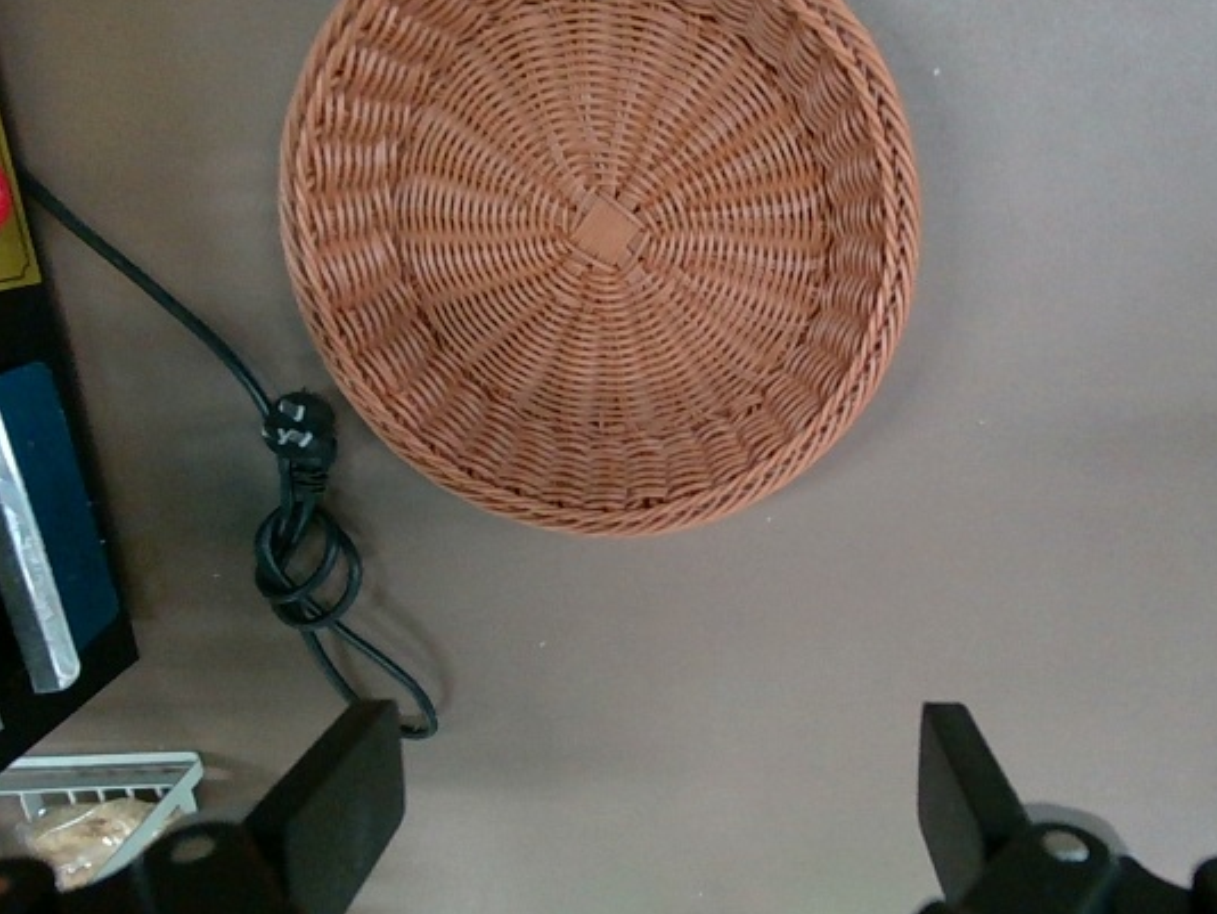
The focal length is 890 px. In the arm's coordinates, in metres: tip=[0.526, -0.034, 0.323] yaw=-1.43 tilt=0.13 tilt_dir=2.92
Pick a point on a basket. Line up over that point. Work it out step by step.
Basket: at (605, 203)
Where the gripper would land: (733, 363)
Offset right in the image ≈ -0.061 m
Offset up in the image ≈ 0.081 m
Image right, in the arm's axes = (cos(yaw), sin(yaw)) = (cos(-1.43), sin(-1.43)) = (0.140, -0.990)
Image up, in the arm's axes = (-sin(yaw), cos(yaw)) = (0.990, 0.140)
Move = offset right · image right + offset up · image up = -0.061 · (0.140, -0.990) + 0.081 · (0.990, 0.140) = (0.072, 0.072) m
New position = tip + move = (0.526, -0.034) + (0.072, 0.072) = (0.598, 0.038) m
Distance to move = √(0.072² + 0.072²) = 0.102 m
Already lined up (within 0.02 m)? 0.102 ≥ 0.02, so no
